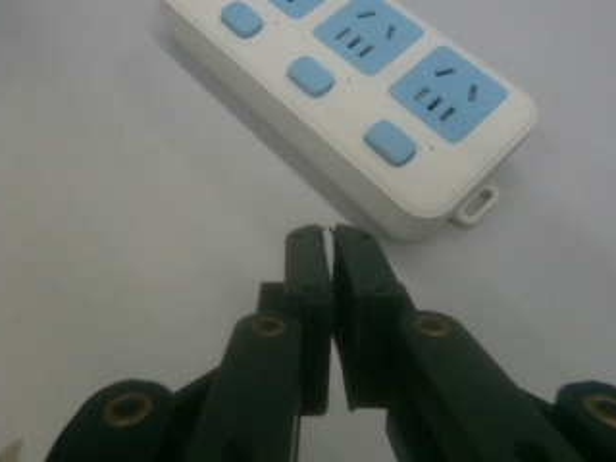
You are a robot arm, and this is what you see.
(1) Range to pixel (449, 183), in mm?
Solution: 151 millimetres
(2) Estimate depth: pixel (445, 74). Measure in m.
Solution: 0.166 metres
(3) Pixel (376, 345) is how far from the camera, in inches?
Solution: 3.0 inches
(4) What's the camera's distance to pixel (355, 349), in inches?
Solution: 3.0 inches
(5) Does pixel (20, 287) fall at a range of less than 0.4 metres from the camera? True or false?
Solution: true
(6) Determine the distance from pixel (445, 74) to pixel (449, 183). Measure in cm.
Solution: 4.8 centimetres
